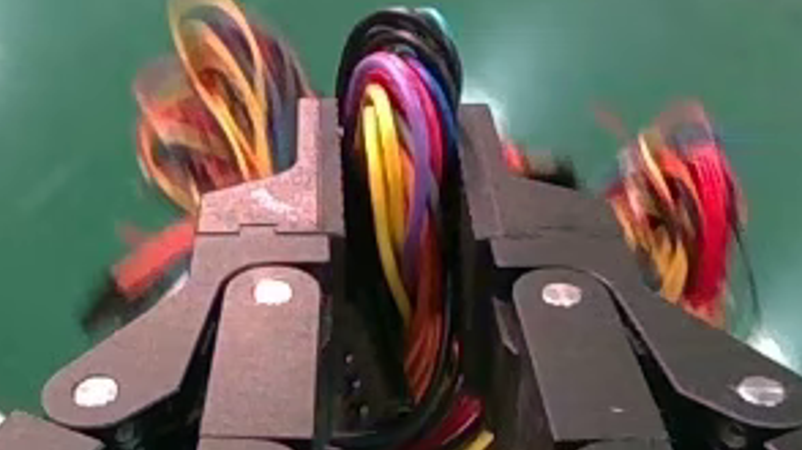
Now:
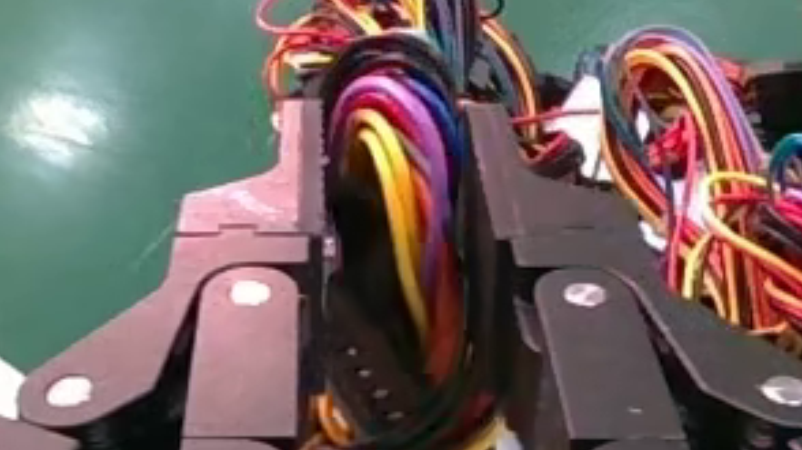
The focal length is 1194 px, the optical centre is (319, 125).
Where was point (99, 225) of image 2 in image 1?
out of view
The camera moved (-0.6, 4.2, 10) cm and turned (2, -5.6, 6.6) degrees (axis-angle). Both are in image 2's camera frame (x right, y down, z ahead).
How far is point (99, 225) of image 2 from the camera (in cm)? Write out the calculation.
In image 1: out of view, so can't triangulate
Depth by eye ~ 163.1 cm
